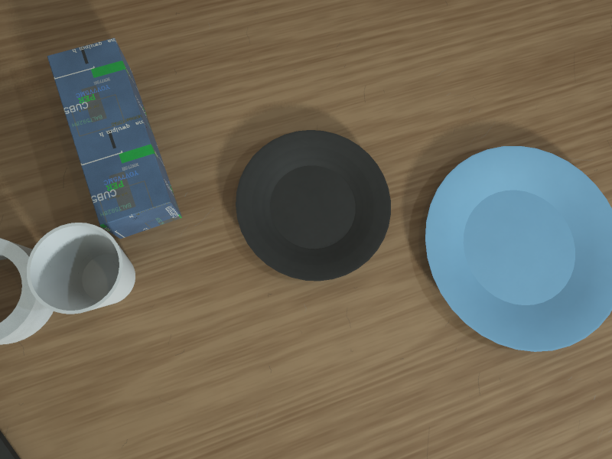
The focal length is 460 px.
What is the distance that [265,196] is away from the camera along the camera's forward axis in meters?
0.54

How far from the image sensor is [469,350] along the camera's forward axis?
528 millimetres

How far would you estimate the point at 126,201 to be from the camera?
45.9cm

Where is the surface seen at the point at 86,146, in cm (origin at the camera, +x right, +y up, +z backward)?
(-22.2, 8.4, -46.7)

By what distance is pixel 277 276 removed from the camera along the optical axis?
1.725 feet

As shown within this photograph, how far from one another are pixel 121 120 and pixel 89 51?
3.39 inches

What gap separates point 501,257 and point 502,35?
0.996 ft

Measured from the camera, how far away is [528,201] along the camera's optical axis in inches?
22.42

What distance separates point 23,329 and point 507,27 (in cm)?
68.6

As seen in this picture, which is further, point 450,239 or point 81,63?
point 450,239

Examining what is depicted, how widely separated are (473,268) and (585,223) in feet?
0.51

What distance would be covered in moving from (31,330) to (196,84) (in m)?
0.33

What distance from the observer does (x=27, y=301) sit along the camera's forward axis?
45.0cm

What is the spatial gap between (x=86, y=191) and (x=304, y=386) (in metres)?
0.33

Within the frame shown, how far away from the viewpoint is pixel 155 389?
489 mm

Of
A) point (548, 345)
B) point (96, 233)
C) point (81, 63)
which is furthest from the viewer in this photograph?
point (548, 345)

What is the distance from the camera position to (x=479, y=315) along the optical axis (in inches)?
20.59

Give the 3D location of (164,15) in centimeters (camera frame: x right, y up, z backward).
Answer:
(-17.7, 26.9, -58.1)

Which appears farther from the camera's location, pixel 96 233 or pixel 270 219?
pixel 270 219

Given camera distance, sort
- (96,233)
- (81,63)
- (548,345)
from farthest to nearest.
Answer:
(548,345), (81,63), (96,233)

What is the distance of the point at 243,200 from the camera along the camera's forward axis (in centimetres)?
52.3

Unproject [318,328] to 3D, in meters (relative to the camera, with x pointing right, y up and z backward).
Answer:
(0.014, -0.111, -0.518)

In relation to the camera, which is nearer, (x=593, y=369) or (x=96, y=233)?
(x=96, y=233)
